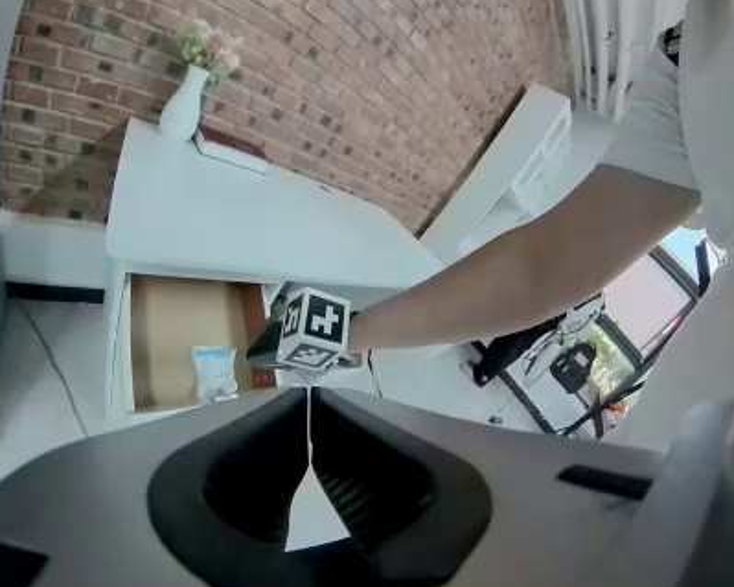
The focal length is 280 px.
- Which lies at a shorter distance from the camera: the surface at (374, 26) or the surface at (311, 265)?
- The surface at (311, 265)
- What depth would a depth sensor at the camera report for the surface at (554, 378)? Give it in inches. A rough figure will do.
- About 111 inches
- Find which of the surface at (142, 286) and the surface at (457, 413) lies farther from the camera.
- The surface at (457, 413)
